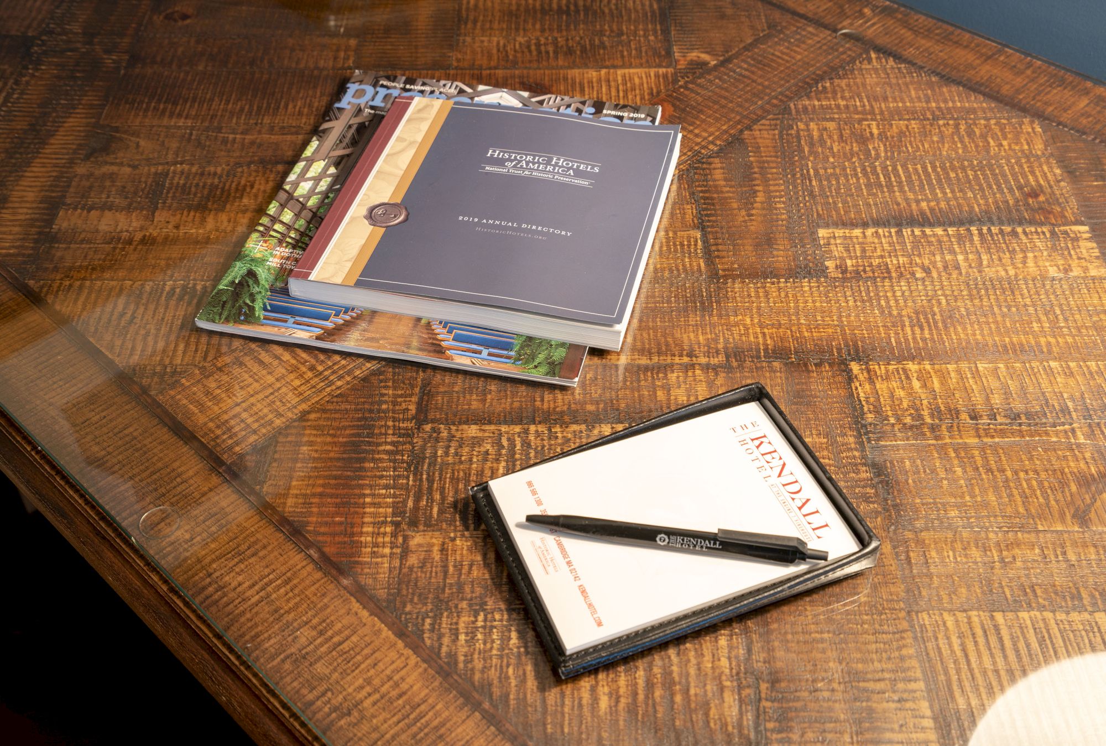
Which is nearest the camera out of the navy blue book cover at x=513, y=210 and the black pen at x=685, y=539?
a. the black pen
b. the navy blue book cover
a
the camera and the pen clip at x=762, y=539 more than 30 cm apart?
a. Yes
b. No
a
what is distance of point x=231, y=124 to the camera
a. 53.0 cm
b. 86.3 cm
b
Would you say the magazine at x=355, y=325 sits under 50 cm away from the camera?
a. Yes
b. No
b
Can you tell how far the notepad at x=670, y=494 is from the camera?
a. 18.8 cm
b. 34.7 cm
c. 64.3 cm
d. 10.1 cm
c
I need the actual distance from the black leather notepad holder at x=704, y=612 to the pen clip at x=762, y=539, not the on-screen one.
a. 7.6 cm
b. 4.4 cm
b
